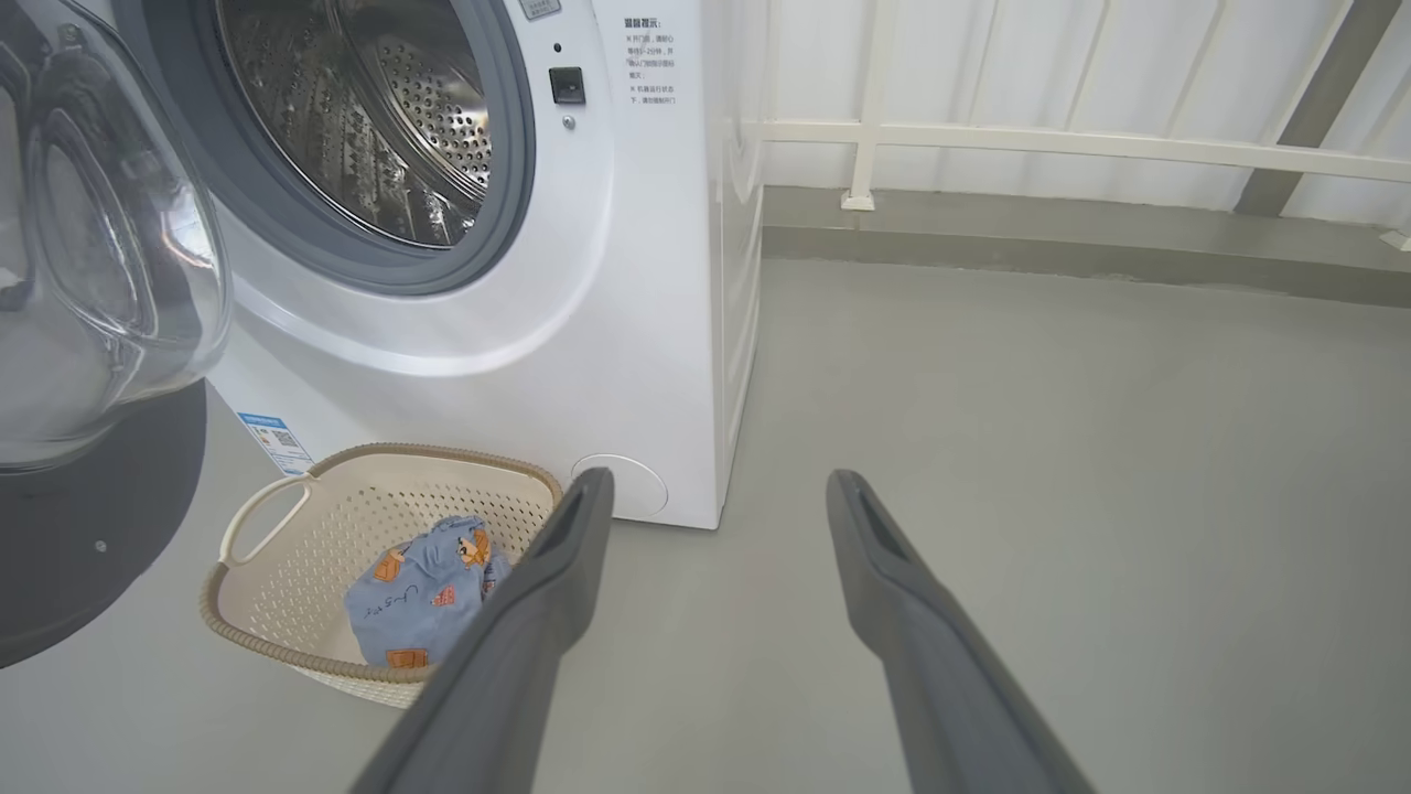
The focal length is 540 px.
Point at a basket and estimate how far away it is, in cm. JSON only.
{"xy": [384, 489], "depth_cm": 60.9}
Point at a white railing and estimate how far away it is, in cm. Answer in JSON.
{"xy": [869, 133], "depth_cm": 112.9}
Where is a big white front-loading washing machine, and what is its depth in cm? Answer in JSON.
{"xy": [541, 194], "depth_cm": 41.1}
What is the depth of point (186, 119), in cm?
42.2
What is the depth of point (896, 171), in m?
1.277
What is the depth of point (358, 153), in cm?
59.7
